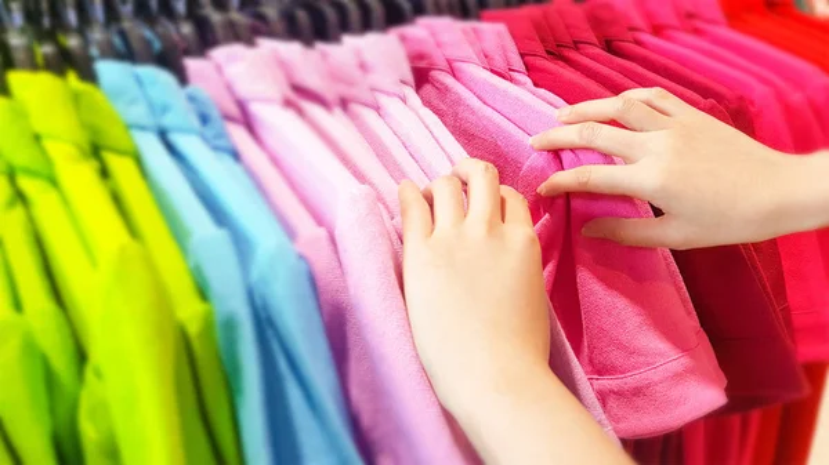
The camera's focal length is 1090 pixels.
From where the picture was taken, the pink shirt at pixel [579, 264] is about 828 mm away.
